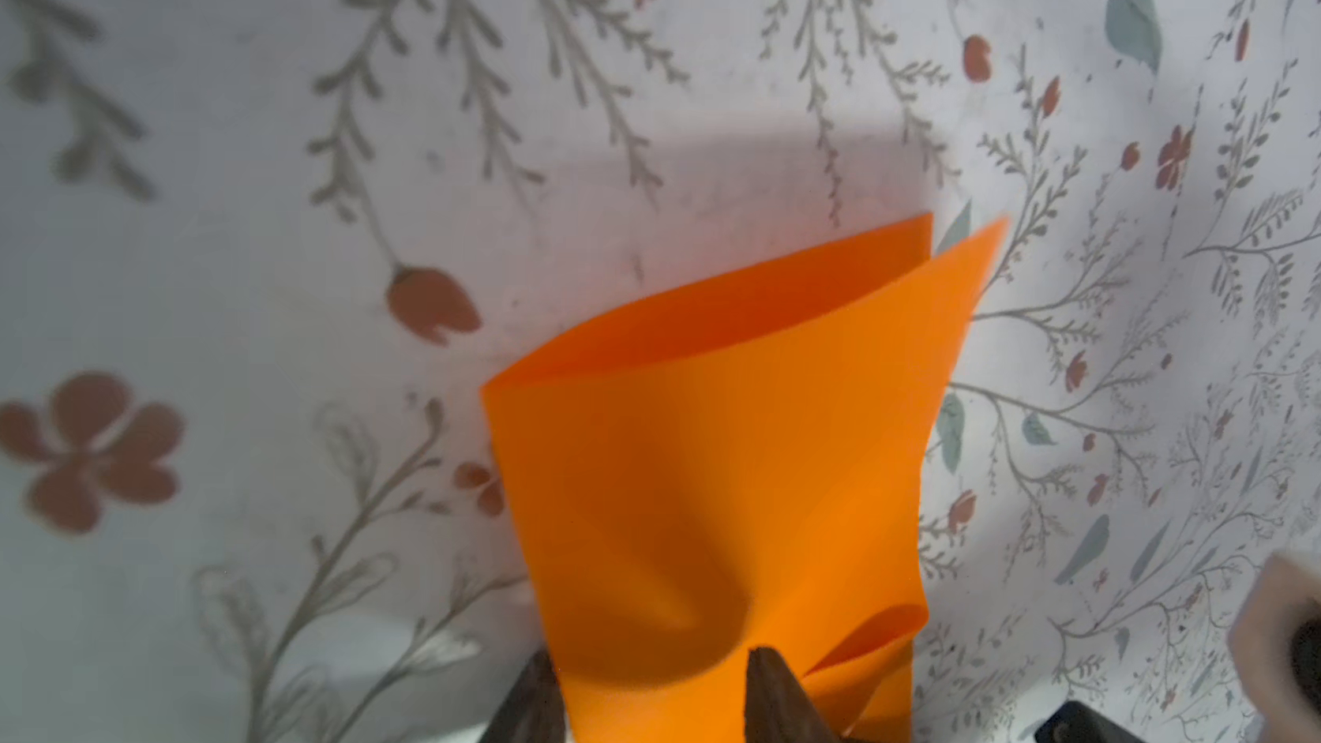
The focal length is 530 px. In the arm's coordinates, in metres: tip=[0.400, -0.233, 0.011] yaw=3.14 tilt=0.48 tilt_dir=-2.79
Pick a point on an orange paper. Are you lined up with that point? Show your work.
Orange paper: at (649, 504)
Where the gripper would land: (638, 654)
Error right in the image ≈ 0.002 m
Error up in the image ≈ 0.030 m
Image right, in the arm's axes = (cos(yaw), sin(yaw)) = (cos(3.14), sin(3.14)) = (-1.000, 0.002)
Image up, in the arm's axes = (-sin(yaw), cos(yaw)) = (-0.002, -1.000)
Move = error right * image right + error up * image up = 0.002 * (-1.000, 0.002) + 0.030 * (-0.002, -1.000) = (-0.002, -0.030) m
New position = tip + move = (0.400, -0.233) + (-0.002, -0.030) = (0.398, -0.263) m
Distance to move = sqrt((-0.002)^2 + (-0.030)^2) = 0.030 m
Lined up (within 0.02 m)? 0.030 >= 0.02, so no
